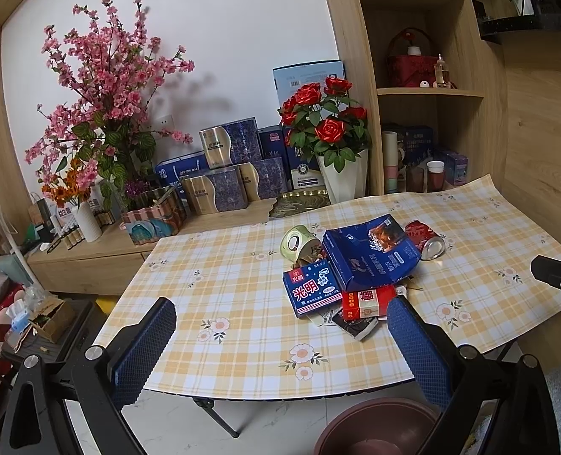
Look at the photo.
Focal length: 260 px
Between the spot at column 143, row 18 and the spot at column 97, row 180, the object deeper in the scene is the spot at column 97, row 180.
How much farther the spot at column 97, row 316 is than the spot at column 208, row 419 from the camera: twenty-four centimetres.
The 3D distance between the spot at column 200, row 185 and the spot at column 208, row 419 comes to eighty-seven centimetres.
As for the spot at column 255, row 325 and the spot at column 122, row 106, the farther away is the spot at column 122, row 106.
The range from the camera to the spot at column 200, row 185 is ninety-seven centimetres.
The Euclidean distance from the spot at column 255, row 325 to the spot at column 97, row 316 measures ninety-five centimetres.
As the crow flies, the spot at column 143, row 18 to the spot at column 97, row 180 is eighty-two centimetres.
